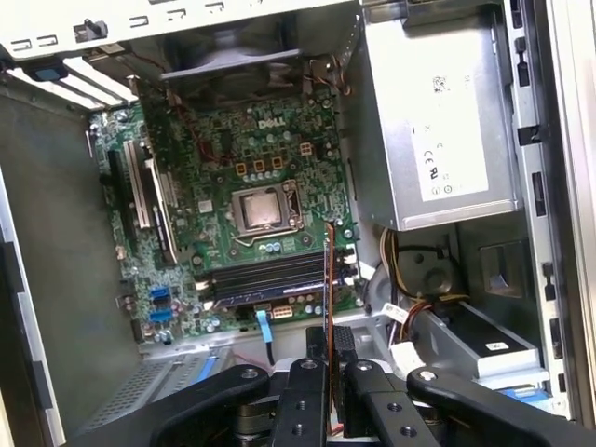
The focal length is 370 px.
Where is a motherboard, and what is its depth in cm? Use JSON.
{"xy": [224, 196], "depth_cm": 37.6}
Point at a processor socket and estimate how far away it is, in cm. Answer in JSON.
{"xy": [265, 209], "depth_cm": 37.2}
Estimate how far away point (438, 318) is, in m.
0.32
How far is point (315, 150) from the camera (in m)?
0.37
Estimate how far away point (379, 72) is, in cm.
22.6
